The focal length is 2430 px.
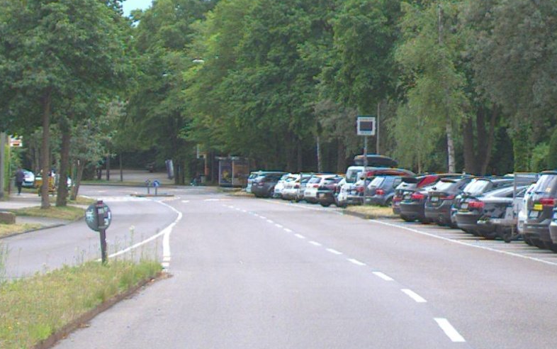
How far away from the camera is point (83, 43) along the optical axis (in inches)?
3136

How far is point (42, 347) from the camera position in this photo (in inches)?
711

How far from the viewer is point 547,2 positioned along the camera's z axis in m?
65.6

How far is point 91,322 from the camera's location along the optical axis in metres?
21.5

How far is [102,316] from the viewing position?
22.5 metres

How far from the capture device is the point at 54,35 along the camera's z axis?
7914cm

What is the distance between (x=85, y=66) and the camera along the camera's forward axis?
79653 mm
